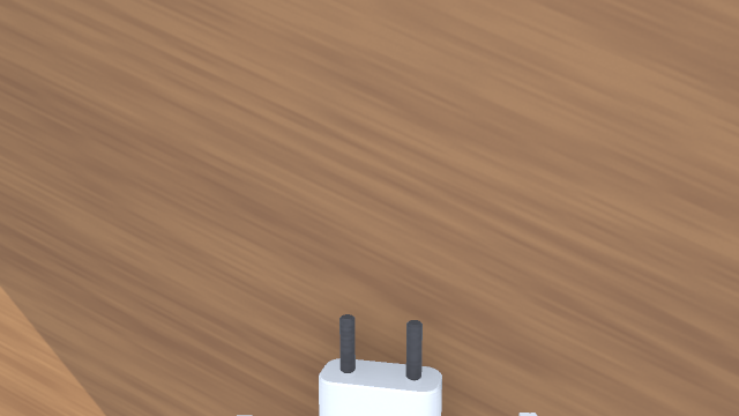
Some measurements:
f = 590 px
What's the range from the camera to the charger located at (x=379, y=380), in centimetres? Format: JSON -> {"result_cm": 16.2}
How much distance separates the camera from the point at (x=545, y=379), in centimetres? Format: JSON -> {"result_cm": 16.4}
is the point at (x=61, y=311) behind the point at (x=662, y=340) depth-wise
Format: JSON -> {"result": true}
how far apart the charger located at (x=379, y=380) and the point at (x=128, y=311)
Use centimetres. Format: JSON -> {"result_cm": 8.6}
Depth to the point at (x=170, y=179), please. Use centimetres. Format: JSON -> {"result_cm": 17.7}
The point at (x=61, y=311) to the point at (x=545, y=379), how far, in centimetres? Format: JSON -> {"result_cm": 15.5}
please estimate depth for the point at (x=415, y=313)
Use centimetres. Format: JSON -> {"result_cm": 16.8}
I want to know how far the point at (x=128, y=311) is from the camera. Use centimetres. Format: JSON -> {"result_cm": 18.9}
